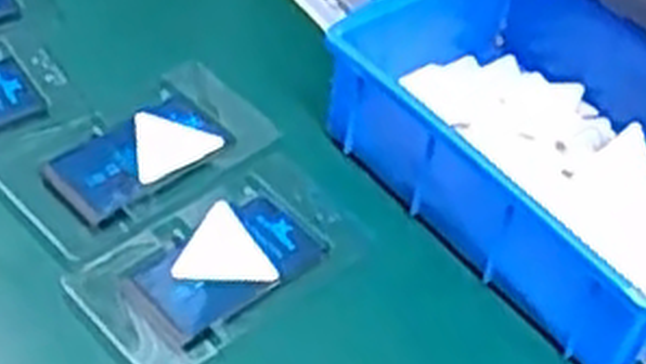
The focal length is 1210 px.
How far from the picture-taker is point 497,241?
1.707 ft

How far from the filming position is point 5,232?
53.8 centimetres

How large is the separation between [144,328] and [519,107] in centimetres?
21.6

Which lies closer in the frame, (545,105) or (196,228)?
(196,228)

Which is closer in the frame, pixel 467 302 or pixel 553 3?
pixel 467 302

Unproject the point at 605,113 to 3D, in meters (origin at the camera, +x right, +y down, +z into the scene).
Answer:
(0.139, -0.034, 0.609)

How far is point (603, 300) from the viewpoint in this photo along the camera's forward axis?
48.2cm

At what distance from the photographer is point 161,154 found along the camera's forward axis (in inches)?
22.51

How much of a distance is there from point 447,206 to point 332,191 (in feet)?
0.185

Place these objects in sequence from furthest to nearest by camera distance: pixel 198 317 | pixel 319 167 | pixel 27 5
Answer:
pixel 27 5 → pixel 319 167 → pixel 198 317

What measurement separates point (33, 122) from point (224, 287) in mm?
135

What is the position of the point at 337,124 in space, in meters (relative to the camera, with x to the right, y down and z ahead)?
(0.007, -0.028, 0.582)

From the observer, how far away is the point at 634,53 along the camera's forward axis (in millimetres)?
596

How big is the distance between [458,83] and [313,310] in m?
0.153

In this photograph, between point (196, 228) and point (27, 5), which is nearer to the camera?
point (196, 228)

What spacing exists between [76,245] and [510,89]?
22.8cm

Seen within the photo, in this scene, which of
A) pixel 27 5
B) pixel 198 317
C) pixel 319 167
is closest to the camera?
pixel 198 317

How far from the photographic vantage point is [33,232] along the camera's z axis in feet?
1.767

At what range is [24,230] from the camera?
0.538 m

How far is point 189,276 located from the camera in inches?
20.76

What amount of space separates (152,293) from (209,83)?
0.446 ft

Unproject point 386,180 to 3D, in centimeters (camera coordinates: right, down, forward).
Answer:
(3.0, -0.1, 57.5)

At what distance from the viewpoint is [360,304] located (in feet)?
1.740
